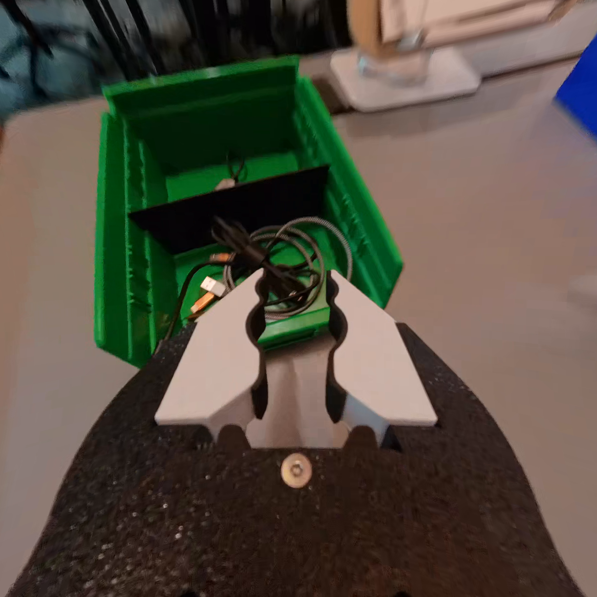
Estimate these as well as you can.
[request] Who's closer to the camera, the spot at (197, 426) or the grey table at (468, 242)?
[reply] the spot at (197, 426)
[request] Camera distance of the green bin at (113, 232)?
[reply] 20.5 centimeters
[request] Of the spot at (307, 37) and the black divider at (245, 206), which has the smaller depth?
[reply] the black divider at (245, 206)
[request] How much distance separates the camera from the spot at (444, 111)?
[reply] 40.2 centimeters
